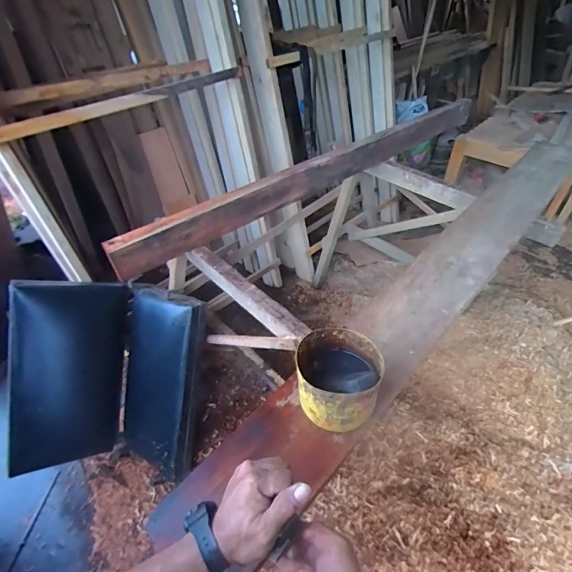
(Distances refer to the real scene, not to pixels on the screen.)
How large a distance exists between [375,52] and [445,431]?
7.020 ft

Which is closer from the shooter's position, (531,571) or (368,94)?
(531,571)

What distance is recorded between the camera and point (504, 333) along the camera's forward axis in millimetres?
1591

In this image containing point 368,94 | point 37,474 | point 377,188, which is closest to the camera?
point 37,474

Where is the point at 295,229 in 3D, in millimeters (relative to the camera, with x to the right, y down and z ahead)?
(58, -337, 2055)

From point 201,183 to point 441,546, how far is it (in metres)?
2.12

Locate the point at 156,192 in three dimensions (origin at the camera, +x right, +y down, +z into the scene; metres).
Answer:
(-0.889, -0.640, 2.358)

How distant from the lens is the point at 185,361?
1352 millimetres

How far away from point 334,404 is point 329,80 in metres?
2.32

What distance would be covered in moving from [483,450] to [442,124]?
5.295 ft

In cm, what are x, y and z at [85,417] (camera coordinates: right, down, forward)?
(-88.8, 58.2, 152.5)

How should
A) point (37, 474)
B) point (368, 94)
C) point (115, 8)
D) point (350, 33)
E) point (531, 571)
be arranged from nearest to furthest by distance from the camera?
point (531, 571)
point (37, 474)
point (115, 8)
point (350, 33)
point (368, 94)

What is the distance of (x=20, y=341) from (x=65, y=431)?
0.44 metres

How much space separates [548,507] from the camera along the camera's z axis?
1240 millimetres

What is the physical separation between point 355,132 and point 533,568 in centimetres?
245.0

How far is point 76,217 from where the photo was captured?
2.35 meters

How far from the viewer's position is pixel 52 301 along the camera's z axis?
134.9cm

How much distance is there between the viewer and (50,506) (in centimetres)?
148.5

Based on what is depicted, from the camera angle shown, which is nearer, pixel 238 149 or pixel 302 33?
pixel 238 149

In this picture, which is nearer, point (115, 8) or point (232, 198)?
point (232, 198)

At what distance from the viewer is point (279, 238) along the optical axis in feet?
7.22

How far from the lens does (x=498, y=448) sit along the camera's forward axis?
1348 mm

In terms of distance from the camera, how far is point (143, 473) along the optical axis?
1.51m
